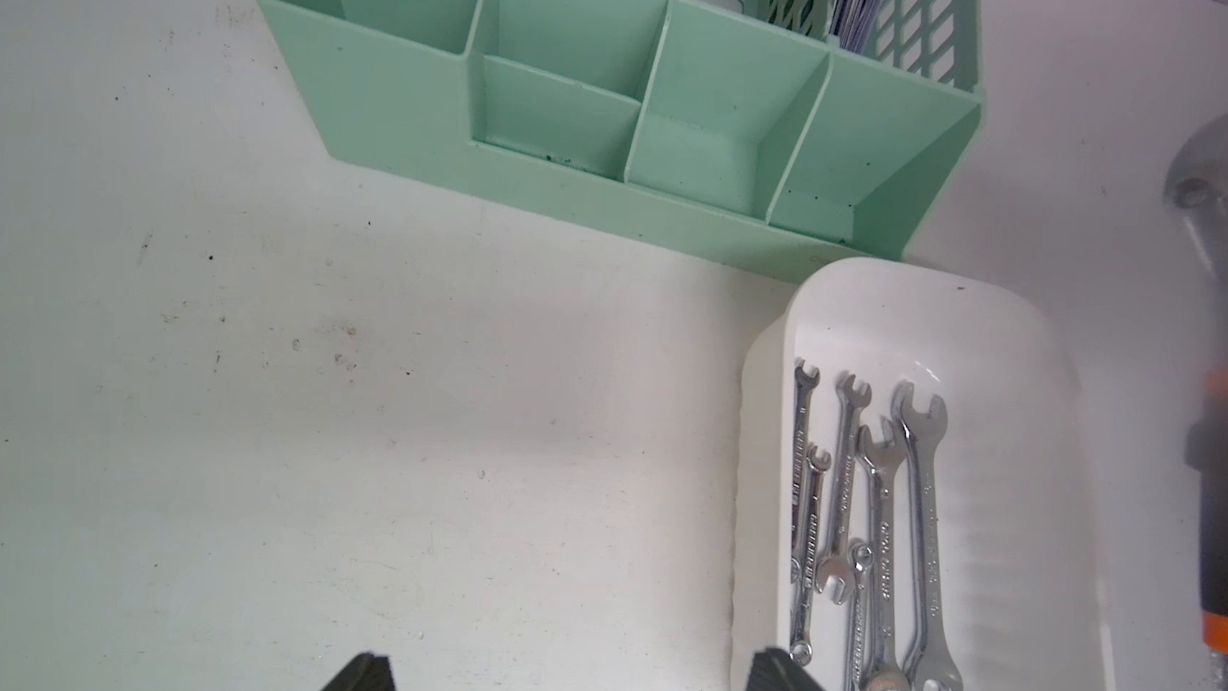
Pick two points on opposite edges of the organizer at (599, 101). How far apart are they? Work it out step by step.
True span ≈ 33.4 cm
Opposite edges: (317, 127), (978, 127)
Span in pixels = 978 − 317 = 661 px
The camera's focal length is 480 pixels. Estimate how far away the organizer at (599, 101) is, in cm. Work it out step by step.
Depth = focal length × true span ÷ span in pixels = 480 × 33.4 ÷ 661 = 24.3 cm
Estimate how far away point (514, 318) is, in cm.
26.9
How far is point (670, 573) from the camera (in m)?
0.258
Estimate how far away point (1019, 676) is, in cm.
25.1
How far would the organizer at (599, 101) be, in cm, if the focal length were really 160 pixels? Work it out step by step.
Depth = focal length × true span ÷ span in pixels = 160 × 33.4 ÷ 661 = 8.1 cm
